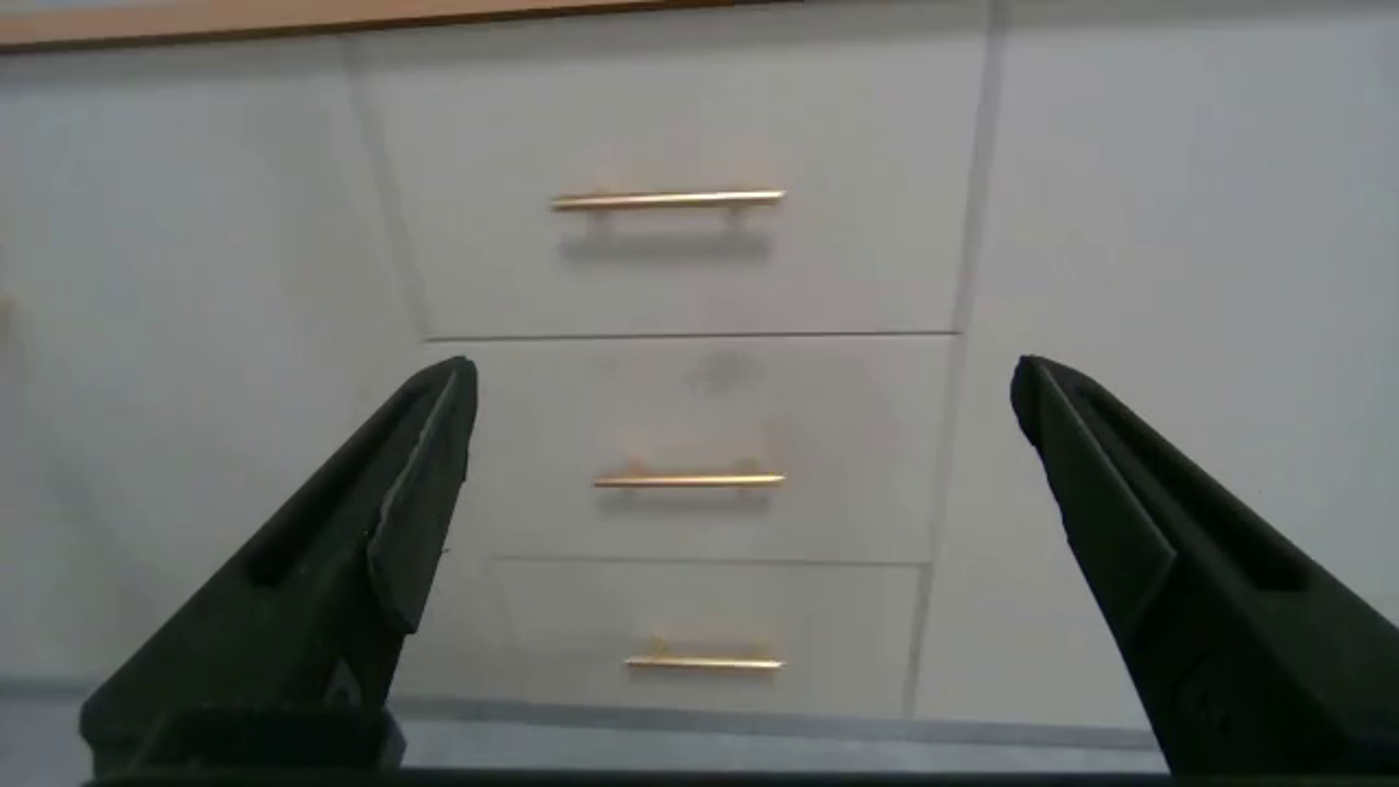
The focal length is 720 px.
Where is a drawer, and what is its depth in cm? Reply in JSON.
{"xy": [803, 99], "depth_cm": 42.5}
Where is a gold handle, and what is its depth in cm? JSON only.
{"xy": [746, 197], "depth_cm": 45.0}
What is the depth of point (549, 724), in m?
0.819
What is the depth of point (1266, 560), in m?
0.081
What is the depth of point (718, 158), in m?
0.448
